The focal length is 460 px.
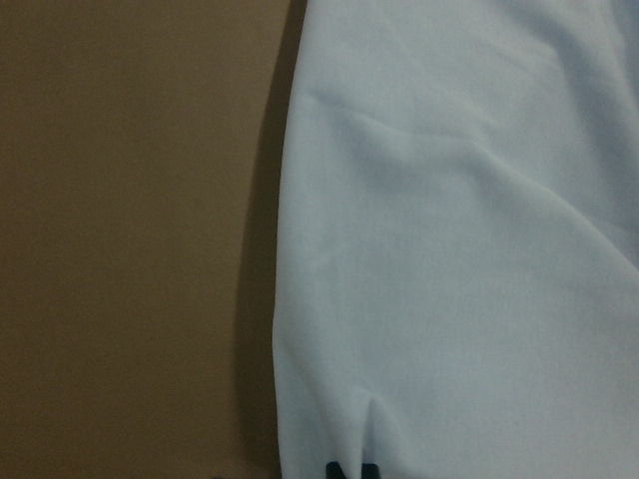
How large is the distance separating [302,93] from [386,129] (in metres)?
0.04

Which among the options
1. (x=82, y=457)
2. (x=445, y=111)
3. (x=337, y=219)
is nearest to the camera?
(x=82, y=457)

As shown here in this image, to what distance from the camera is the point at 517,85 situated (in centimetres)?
21.2

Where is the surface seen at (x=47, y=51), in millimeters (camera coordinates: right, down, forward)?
(-89, -62, 150)

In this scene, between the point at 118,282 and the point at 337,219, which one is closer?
the point at 118,282

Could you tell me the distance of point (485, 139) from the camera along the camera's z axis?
0.20 meters

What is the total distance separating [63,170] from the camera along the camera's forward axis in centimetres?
14.9

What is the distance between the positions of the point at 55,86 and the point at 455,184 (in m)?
0.15

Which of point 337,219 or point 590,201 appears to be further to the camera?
point 590,201

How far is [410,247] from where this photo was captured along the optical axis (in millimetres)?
189

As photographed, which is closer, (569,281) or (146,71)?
(146,71)

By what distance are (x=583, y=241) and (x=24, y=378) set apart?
9.18 inches

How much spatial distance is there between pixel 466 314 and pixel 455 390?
31mm

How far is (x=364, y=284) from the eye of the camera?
0.18 metres

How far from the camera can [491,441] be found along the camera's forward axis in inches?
7.65

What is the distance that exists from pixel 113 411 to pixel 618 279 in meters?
0.23

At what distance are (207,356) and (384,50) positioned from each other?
14.0cm

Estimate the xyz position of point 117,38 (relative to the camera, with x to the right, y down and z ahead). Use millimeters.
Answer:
(-69, -70, 158)

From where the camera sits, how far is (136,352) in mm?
152

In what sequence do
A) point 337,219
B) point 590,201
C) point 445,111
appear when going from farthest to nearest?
point 590,201 > point 445,111 > point 337,219

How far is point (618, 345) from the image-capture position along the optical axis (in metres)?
0.22

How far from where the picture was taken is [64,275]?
14.7 centimetres

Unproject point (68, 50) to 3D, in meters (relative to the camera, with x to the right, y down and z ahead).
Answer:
(-0.083, -0.063, 0.153)
